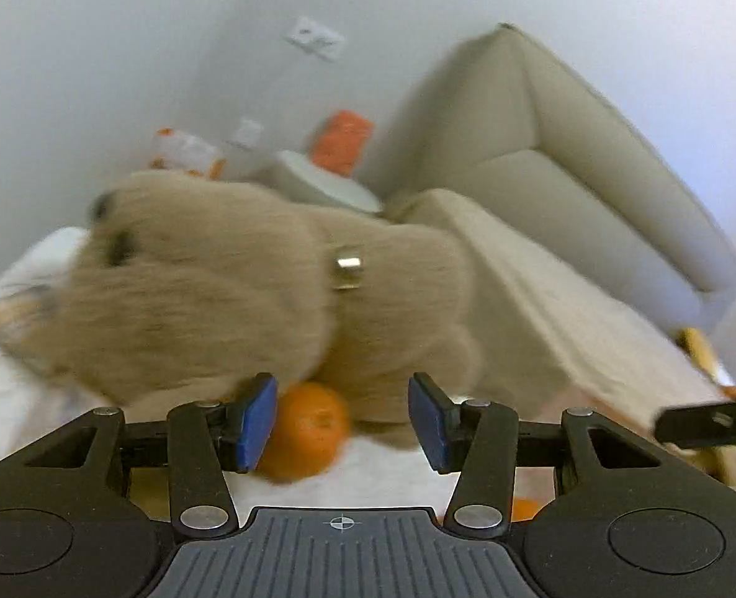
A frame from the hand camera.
depth of the teddy bear at (240, 283)	158 mm
z offset pixel (324, 67) from pixel (180, 367)	1188 mm
depth reading for pixel (422, 92)	1396 mm
depth margin pixel (687, 344) over pixel (417, 484)	1487 mm
deeper object, pixel (276, 330) vs pixel (460, 178)	Pixel (460, 178)
